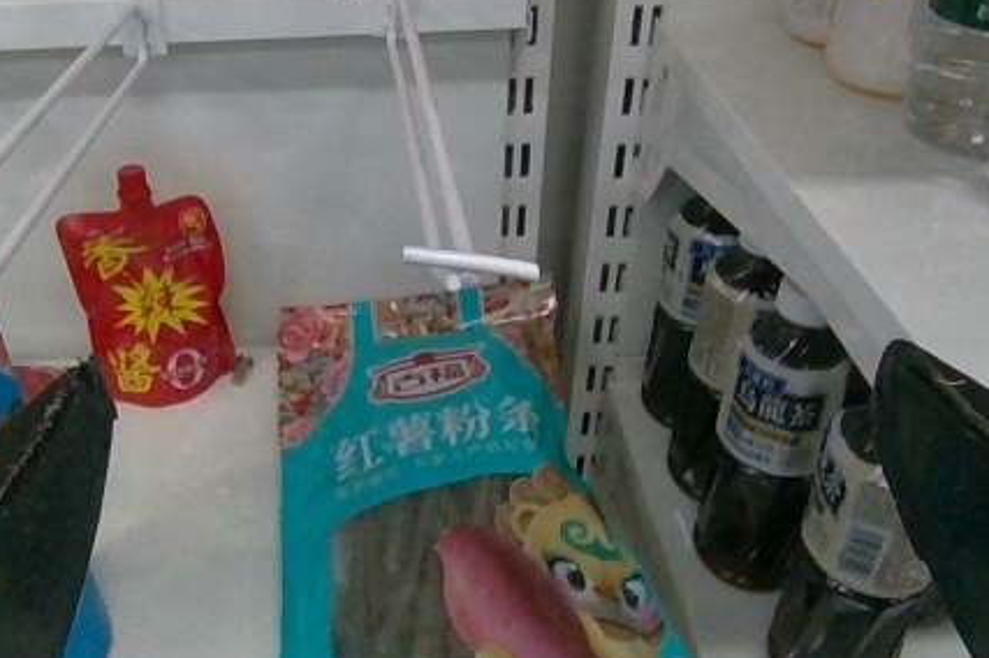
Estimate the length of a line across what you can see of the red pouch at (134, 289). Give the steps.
Real span ≈ 9.3 cm
Edges: (84, 306), (223, 262)
Span in the image = √((223 - 84)² + (306 - 262)²) = 146 px
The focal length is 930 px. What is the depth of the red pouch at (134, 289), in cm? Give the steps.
Distance from the camera = focal length · real span / span in the image = 930 · 9.3 / 146 = 59.2 cm
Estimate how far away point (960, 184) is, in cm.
40.2
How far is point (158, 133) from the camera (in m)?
0.602
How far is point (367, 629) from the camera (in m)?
0.454
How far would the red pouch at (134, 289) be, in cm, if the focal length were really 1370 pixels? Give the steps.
Distance from the camera = focal length · real span / span in the image = 1370 · 9.3 / 146 = 87.3 cm
